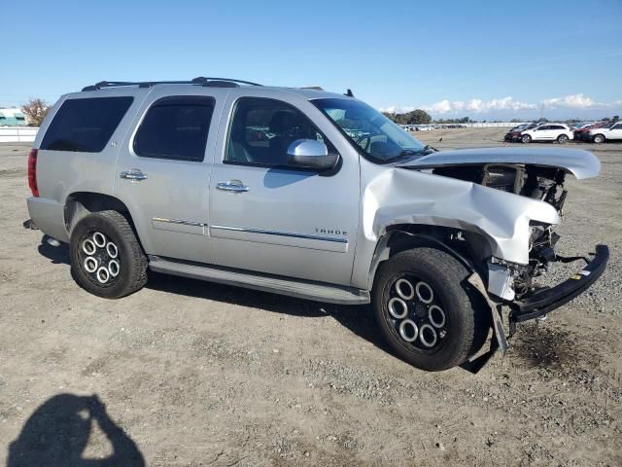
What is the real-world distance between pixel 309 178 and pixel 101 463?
238 centimetres

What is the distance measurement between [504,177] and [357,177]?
1.10m

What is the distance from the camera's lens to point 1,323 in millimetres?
4516

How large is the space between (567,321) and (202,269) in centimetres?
336

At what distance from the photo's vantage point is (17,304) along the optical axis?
4.98 meters

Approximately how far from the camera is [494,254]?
3285 mm

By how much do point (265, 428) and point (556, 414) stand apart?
185 cm

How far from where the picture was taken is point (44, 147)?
5.35 metres

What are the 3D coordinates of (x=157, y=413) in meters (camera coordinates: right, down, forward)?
(-0.99, 1.16, 3.18)

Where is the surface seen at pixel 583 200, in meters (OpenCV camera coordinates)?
(6.10, -0.73, 10.97)

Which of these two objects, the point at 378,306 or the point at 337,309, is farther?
the point at 337,309

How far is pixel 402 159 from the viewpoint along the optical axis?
4160 millimetres

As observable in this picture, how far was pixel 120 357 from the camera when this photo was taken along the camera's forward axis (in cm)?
392

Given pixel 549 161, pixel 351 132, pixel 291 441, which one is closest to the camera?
pixel 291 441

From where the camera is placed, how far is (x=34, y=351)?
3992mm

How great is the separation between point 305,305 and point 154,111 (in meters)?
2.43

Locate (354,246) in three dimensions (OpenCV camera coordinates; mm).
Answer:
(336, 102, 3805)

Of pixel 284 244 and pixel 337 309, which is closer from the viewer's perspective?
pixel 284 244

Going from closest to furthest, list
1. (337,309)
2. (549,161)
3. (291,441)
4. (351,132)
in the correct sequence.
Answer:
(291,441) → (549,161) → (351,132) → (337,309)

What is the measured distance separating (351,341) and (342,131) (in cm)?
176

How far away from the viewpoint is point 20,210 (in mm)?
9719

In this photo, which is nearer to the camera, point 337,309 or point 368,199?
point 368,199

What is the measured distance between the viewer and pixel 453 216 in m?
3.40
